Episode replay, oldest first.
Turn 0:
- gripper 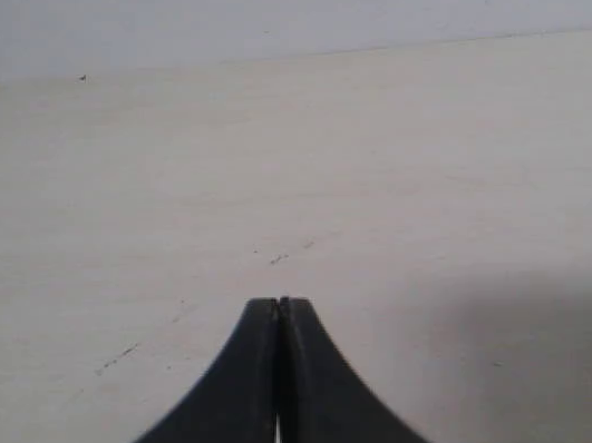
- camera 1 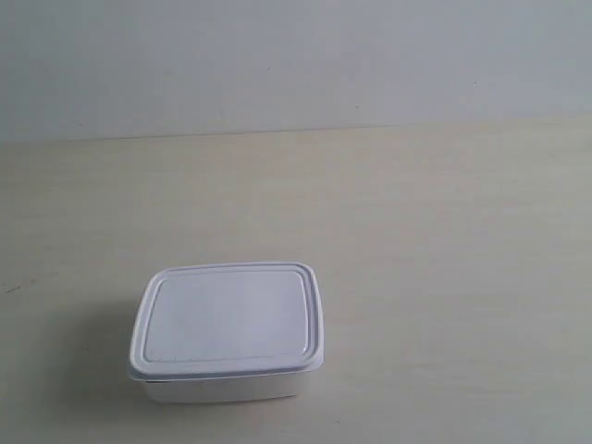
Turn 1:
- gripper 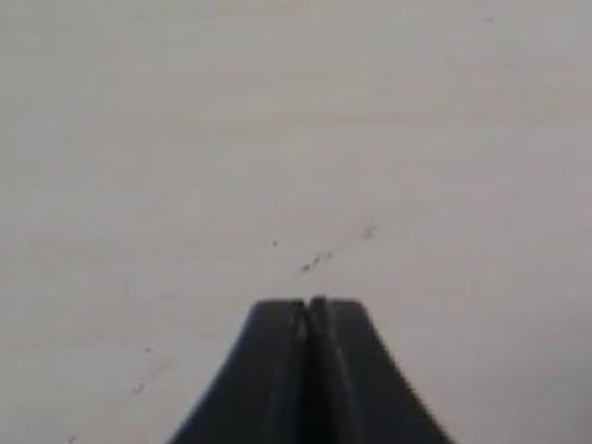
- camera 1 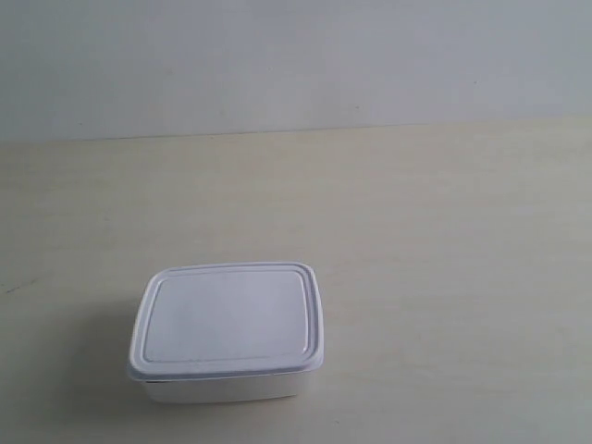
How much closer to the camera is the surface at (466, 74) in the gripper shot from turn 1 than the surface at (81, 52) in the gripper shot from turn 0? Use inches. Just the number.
8.2
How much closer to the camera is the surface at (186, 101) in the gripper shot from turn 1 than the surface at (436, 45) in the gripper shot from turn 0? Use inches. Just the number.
8.3
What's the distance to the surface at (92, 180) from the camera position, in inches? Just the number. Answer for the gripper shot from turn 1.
16.1
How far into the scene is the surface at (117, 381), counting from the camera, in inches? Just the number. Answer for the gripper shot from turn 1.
14.1
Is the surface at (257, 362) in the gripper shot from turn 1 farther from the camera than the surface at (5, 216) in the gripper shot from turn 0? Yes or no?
no
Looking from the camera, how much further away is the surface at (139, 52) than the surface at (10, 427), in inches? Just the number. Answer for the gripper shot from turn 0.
13.5
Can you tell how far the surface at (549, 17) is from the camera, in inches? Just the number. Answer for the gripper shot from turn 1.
17.4
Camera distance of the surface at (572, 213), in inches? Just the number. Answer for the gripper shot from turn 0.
15.6
